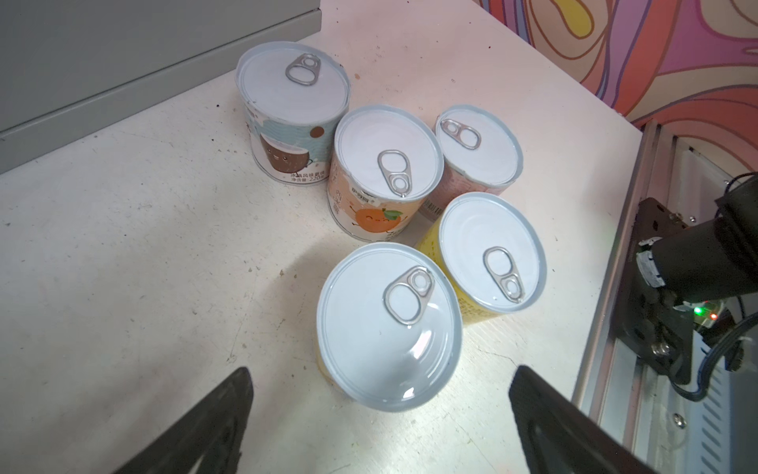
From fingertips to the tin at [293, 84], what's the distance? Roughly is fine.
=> ~18 centimetres.
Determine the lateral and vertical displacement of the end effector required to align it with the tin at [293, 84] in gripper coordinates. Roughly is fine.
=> Left: 6 centimetres, then up: 9 centimetres.
